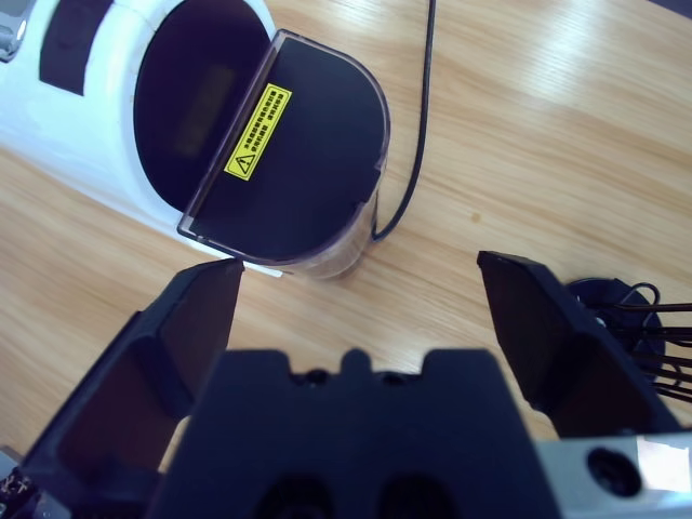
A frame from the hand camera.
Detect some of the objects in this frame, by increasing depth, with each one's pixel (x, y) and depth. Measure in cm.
1. white and black machine: [217, 130]; 14.3 cm
2. black metal rack: [631, 315]; 26.6 cm

